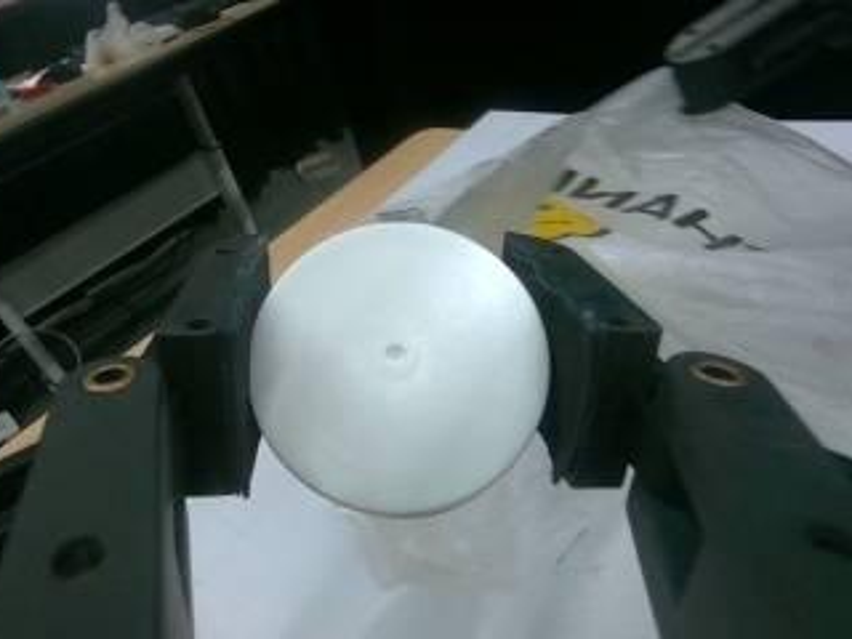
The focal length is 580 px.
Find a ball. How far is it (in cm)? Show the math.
Position in the image: (398, 366)
Edges: (399, 224), (399, 515)
Span in pixels = 515 - 224 = 291 px
Actual span ≈ 4.5 cm
Depth = focal length * actual span / span in pixels = 580 * 4.5 / 291 = 9.0 cm
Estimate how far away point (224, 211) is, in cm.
193.5
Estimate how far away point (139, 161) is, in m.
1.70
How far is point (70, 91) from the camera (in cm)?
108.9
